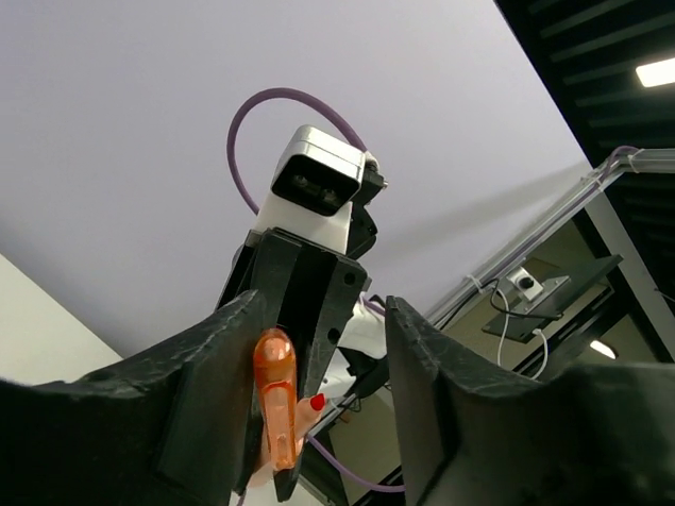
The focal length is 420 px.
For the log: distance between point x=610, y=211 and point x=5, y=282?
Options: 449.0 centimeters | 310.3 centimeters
310.3 centimeters
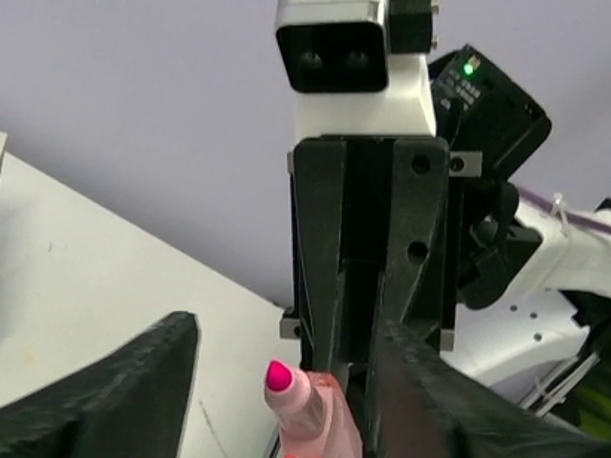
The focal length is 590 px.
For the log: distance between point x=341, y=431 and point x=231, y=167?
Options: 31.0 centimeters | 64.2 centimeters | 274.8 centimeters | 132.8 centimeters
64.2 centimeters
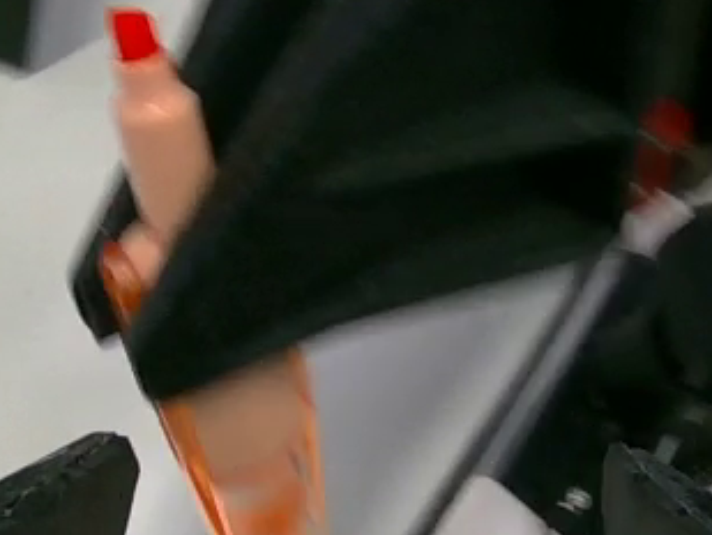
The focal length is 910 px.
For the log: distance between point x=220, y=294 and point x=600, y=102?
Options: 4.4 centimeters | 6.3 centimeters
6.3 centimeters
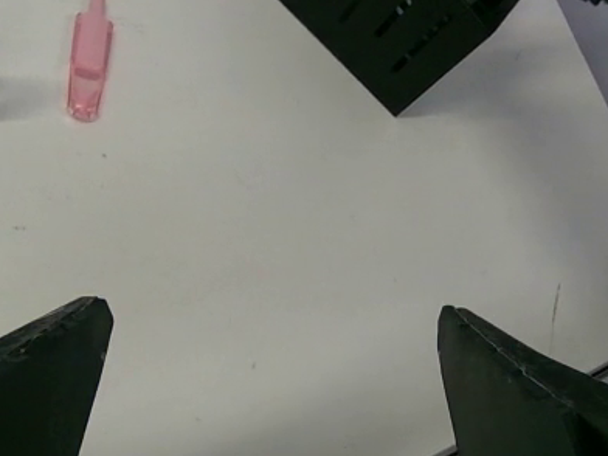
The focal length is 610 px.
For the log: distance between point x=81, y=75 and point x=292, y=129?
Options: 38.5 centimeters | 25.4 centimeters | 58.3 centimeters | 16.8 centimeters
16.8 centimeters
